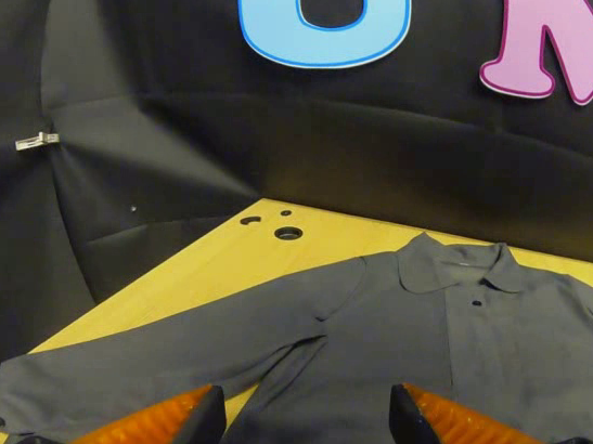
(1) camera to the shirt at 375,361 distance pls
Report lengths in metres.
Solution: 0.337 metres
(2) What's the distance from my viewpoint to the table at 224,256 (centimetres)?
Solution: 57.9 centimetres
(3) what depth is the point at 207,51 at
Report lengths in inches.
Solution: 22.6 inches
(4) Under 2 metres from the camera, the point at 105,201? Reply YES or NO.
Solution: YES
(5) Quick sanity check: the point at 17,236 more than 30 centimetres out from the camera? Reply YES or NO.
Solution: YES
